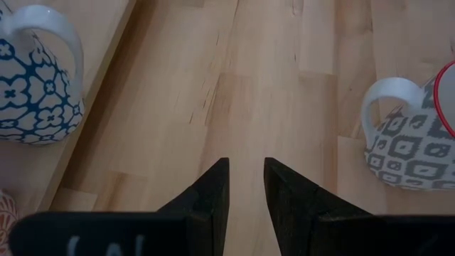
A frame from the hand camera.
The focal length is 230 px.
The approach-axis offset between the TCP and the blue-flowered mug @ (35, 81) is 64 millimetres.
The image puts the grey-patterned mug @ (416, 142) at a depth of 164 millimetres.
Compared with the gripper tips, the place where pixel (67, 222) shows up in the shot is lower.
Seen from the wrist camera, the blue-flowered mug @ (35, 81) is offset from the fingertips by 146 millimetres to the left.
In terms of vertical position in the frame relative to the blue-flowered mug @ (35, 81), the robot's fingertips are further down.
